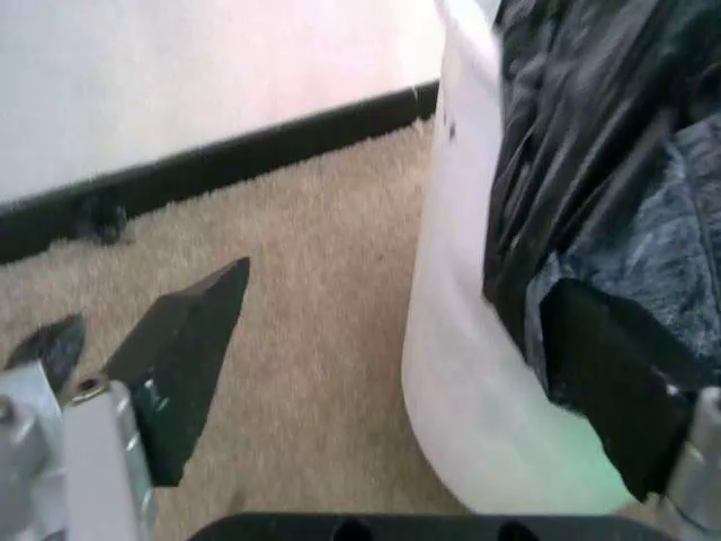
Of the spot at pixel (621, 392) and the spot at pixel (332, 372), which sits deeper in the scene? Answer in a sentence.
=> As for the spot at pixel (621, 392) and the spot at pixel (332, 372), the farther away is the spot at pixel (332, 372).
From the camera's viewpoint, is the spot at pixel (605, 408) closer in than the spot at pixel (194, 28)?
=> yes
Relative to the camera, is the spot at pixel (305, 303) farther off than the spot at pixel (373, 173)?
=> no
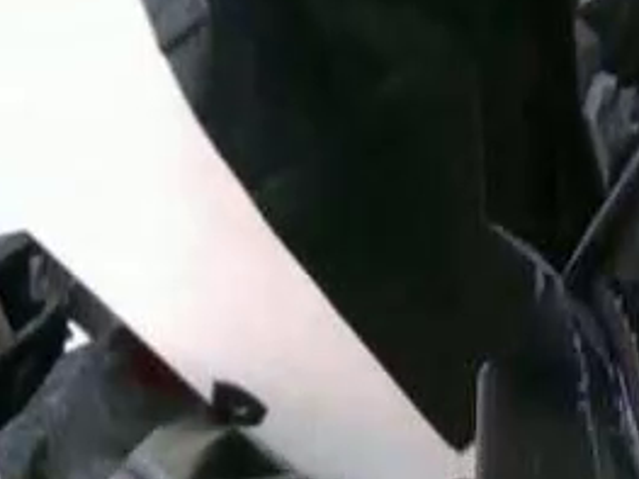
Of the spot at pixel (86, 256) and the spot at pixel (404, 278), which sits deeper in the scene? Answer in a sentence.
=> As for the spot at pixel (86, 256) and the spot at pixel (404, 278), the farther away is the spot at pixel (86, 256).
